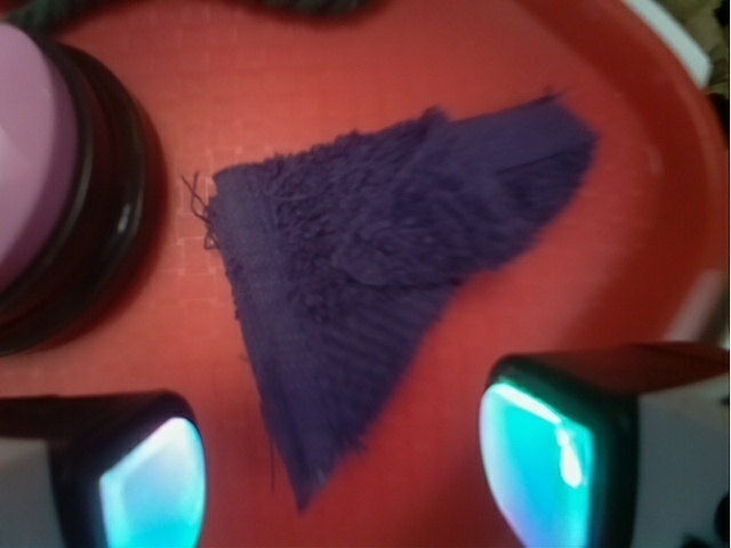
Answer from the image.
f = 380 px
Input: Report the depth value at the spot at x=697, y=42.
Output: 5.2 inches.
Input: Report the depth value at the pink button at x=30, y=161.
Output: 2.8 inches.
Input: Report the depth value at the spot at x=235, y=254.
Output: 3.6 inches.
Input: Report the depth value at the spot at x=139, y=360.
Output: 3.9 inches.
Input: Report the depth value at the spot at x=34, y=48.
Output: 2.8 inches.
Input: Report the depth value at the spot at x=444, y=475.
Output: 3.9 inches.
